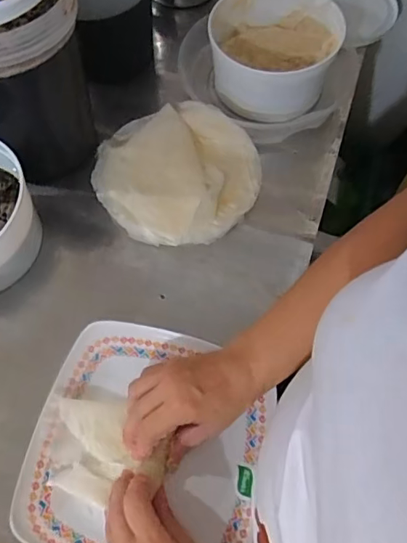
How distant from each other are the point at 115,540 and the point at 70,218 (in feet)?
1.197

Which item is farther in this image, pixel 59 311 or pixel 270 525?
pixel 59 311

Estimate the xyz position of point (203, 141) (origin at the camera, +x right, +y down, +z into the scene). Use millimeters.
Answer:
(0, -174, 641)

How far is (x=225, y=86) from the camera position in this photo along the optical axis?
664 millimetres

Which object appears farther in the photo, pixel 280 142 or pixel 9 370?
pixel 280 142

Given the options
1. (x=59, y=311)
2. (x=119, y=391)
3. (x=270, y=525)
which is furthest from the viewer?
(x=59, y=311)

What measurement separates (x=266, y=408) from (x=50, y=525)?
0.225m

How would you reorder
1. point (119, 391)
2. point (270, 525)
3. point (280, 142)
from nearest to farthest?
point (270, 525) < point (119, 391) < point (280, 142)

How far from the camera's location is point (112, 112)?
0.701 m

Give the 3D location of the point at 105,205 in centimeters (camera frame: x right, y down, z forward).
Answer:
(-12.5, -8.6, 61.6)

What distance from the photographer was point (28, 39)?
1.427ft

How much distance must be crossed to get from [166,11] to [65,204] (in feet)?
1.384

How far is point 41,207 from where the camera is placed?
2.060 ft

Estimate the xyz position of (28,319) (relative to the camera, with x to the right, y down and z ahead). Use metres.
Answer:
(-0.203, 0.053, 0.568)

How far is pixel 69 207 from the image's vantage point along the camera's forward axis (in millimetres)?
624

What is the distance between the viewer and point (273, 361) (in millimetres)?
461

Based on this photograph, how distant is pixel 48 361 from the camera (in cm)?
55.2

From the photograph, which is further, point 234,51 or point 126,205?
point 234,51

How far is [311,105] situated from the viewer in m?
0.667

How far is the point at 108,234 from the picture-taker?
0.606 metres

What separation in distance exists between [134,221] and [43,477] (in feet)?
0.947

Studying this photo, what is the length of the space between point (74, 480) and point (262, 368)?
0.206 meters

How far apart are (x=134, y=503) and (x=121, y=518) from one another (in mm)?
16
